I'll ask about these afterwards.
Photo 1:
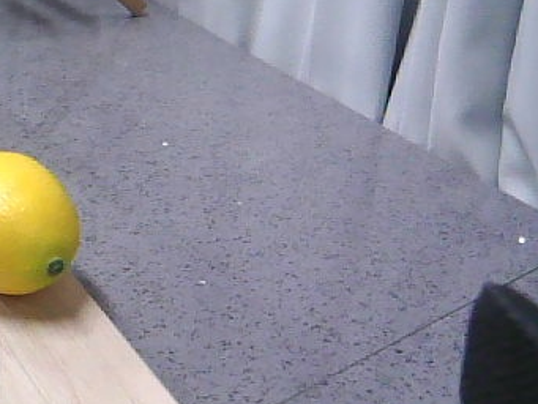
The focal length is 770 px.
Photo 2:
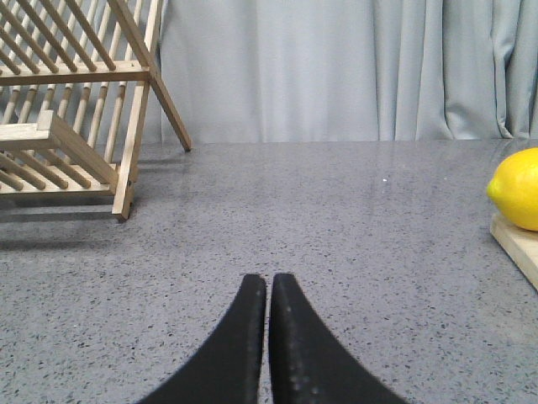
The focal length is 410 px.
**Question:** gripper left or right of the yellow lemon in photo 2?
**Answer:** left

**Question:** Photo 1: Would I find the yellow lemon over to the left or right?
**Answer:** left

